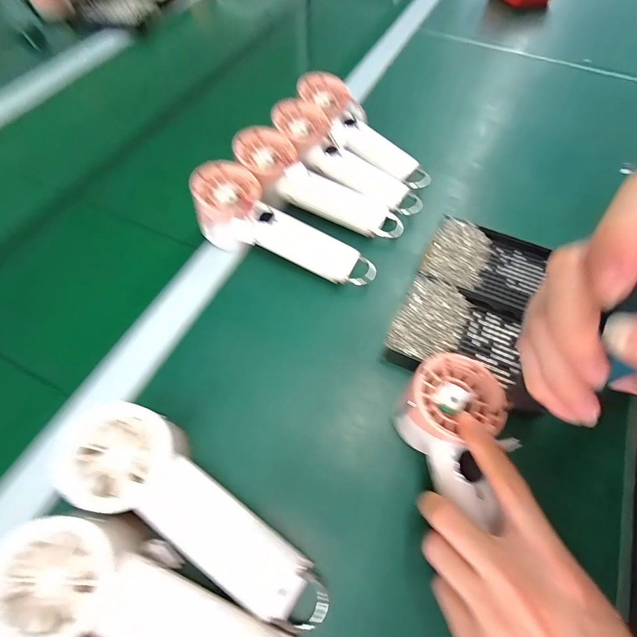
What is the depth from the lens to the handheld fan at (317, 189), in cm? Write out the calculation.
Edges: (240, 131), (392, 238)
True span across the view ~ 20.5 cm
Apparent span = sqrt((392 - 240)**2 + (238 - 131)**2) = 186 px
Focal length ~ 340 px
Depth = focal length * true span / apparent span = 340 * 20.5 / 186 = 37.5 cm
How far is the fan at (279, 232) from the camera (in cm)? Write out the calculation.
Edges: (200, 165), (364, 285)
True span across the view ~ 21.4 cm
Apparent span = sqrt((364 - 200)**2 + (285 - 165)**2) = 203 px
Depth = focal length * true span / apparent span = 340 * 21.4 / 203 = 35.8 cm
